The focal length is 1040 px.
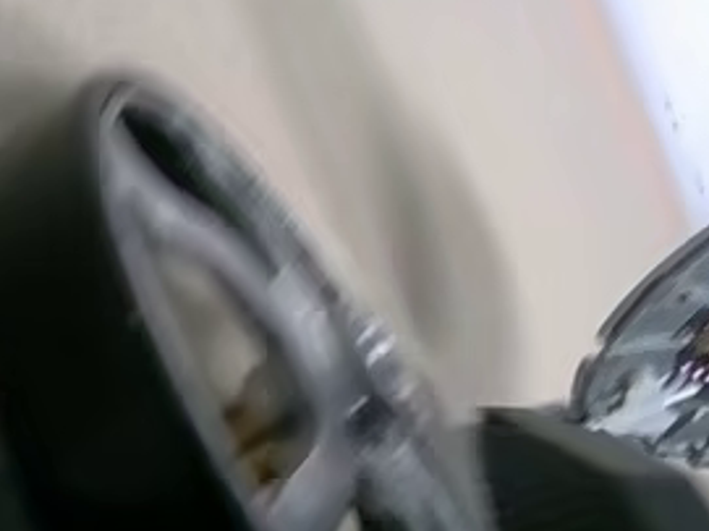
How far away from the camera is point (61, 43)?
0.430ft

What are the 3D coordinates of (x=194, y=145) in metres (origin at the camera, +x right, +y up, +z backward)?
(-0.020, 0.015, -0.129)

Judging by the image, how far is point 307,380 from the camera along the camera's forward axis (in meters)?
0.139

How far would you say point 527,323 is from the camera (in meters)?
0.314

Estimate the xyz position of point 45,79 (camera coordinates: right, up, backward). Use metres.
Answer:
(-0.038, 0.023, -0.126)

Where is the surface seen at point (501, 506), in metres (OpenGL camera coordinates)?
(0.015, -0.025, -0.106)

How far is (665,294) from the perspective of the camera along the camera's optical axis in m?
0.187

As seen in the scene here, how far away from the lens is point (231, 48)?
17.9 cm

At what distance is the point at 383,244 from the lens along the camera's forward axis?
22.6 cm

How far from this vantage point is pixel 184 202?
124 mm

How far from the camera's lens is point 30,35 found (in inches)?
4.93

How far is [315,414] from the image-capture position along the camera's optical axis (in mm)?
137

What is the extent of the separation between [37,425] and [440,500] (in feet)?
0.241
